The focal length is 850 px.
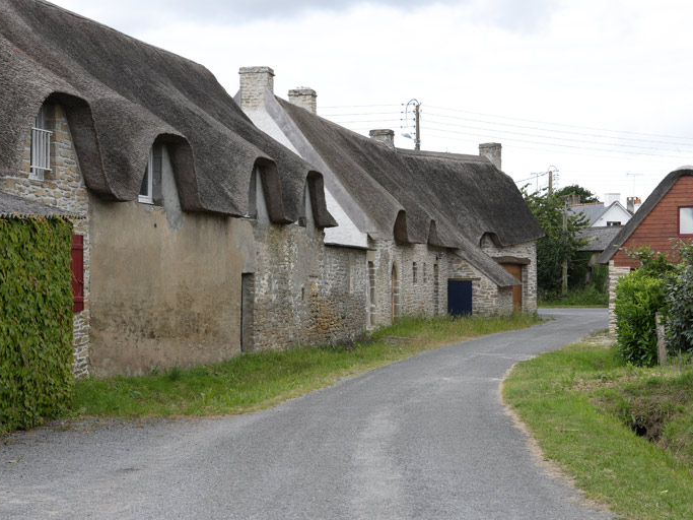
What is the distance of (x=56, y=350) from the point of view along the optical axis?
33.7 feet

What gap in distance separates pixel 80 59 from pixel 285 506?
1126 cm

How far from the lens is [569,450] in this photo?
8522 mm

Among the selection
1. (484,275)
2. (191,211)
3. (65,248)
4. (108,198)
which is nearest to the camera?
(65,248)

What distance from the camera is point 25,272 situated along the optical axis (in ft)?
31.9

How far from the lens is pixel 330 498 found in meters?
6.79

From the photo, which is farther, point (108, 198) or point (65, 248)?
point (108, 198)

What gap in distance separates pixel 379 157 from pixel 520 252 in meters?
8.76

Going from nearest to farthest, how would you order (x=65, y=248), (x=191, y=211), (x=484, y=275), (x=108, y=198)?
(x=65, y=248) < (x=108, y=198) < (x=191, y=211) < (x=484, y=275)

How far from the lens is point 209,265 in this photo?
16.5m

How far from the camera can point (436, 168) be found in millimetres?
36821

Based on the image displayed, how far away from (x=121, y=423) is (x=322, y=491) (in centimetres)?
447

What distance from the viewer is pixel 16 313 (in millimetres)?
9478

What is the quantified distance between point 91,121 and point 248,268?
5.92 metres

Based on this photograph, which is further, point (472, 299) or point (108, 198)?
point (472, 299)

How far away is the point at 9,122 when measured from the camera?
1104 cm

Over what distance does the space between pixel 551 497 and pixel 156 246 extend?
376 inches

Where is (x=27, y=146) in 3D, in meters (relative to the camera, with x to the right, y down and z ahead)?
(-4.40, -1.56, 11.82)

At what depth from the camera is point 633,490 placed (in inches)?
276

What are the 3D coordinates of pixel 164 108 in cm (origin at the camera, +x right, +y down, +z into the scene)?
(-351, -293, 1649)

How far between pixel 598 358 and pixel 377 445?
1102 centimetres

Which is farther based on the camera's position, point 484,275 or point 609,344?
point 484,275

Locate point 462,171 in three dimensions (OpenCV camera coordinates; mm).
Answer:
(5175, -3971, 37989)
